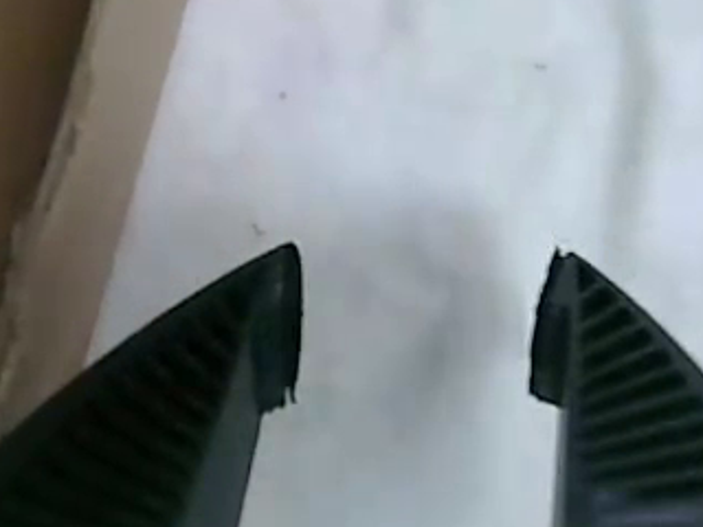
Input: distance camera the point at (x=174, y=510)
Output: Approximately 9.2 cm.
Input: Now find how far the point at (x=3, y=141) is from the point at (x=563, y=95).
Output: Approximately 8.2 cm.
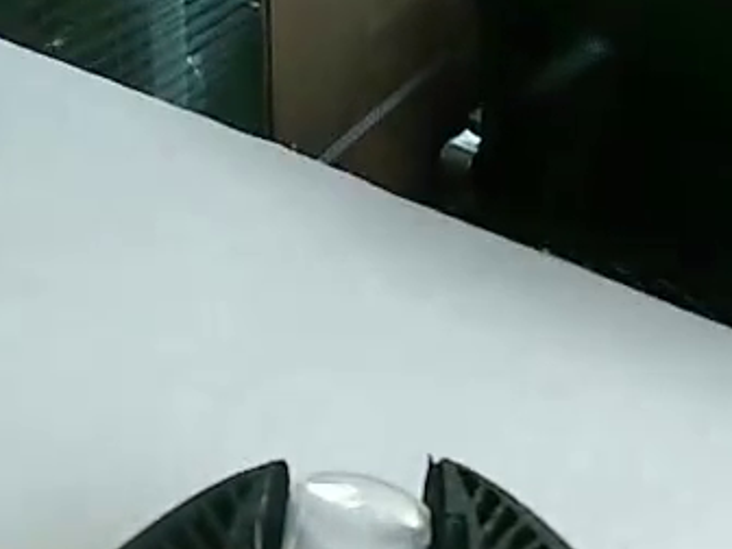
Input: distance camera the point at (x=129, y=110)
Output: Approximately 59.0 cm.
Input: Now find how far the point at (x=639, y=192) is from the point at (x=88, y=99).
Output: Approximately 33.5 cm.
